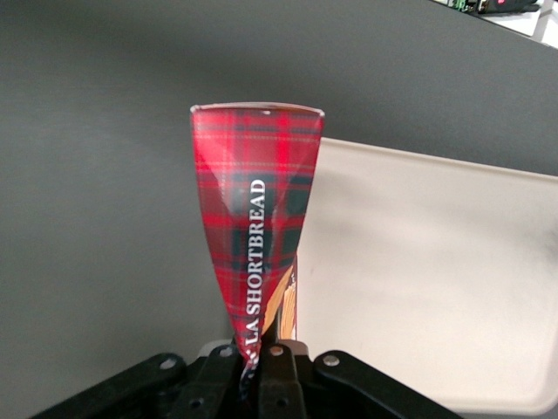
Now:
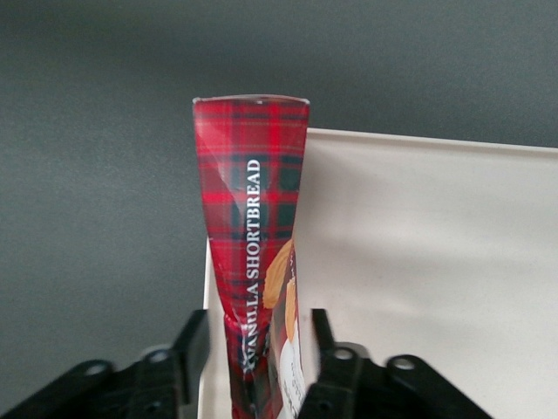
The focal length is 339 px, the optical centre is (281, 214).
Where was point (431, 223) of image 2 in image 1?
[402, 210]
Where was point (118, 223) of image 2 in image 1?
[184, 195]
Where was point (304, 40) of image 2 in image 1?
[329, 73]
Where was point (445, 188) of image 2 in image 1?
[415, 186]
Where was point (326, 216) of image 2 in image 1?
[332, 200]
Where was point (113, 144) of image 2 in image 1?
[185, 136]
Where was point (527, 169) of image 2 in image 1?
[470, 178]
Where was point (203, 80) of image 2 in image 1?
[254, 95]
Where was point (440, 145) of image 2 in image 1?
[414, 156]
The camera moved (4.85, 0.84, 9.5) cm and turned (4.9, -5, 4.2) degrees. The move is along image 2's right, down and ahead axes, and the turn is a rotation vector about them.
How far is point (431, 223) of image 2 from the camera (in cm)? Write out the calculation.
Same point in image 1: (402, 210)
Lens distortion: small
With the camera's turn undone = (402, 210) rotated by (-4.9, 5, -4.2) degrees = (437, 229)
Parallax in x = 437 - 431 = 6 px, too small to triangulate
Estimated depth ~ 23.7 cm
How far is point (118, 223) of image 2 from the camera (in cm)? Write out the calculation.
Same point in image 1: (184, 195)
Lens distortion: small
With the camera's turn undone = (184, 195) rotated by (-4.9, 5, -4.2) degrees = (215, 230)
Parallax in x = 215 - 118 = 97 px
Pixels from centre = 215 - 281 = -66 px
Depth = (focal length * move right - pixels from centre * move ahead) / parallax = (339 * 4.85 - (-66) * 9.5) / 97 = (1644.15 - (-627)) / 97 = 2271.15 / 97 = 23.4 cm
